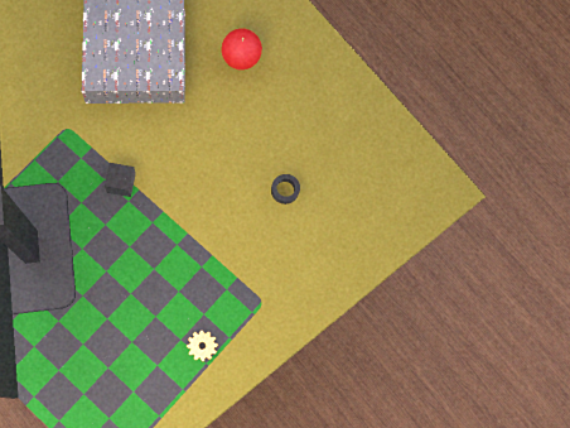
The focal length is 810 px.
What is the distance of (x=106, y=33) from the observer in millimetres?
1402

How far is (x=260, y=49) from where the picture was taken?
4.706ft

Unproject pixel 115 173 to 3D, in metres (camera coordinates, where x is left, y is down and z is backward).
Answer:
(0.287, -0.069, -1.356)

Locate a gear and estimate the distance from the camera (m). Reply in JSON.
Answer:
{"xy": [198, 350], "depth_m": 1.328}

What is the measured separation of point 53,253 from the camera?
134.3 cm

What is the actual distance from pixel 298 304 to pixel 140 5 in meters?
0.593

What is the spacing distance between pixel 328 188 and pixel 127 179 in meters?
0.351

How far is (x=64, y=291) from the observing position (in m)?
1.330

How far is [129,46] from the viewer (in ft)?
4.595

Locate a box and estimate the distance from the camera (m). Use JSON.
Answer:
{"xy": [134, 24], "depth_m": 1.412}

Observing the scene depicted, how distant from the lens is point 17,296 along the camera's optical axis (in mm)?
1318

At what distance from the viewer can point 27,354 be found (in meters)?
1.307

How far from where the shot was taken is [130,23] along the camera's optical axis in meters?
1.412

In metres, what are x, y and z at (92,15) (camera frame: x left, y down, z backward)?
(0.338, -0.349, -1.407)
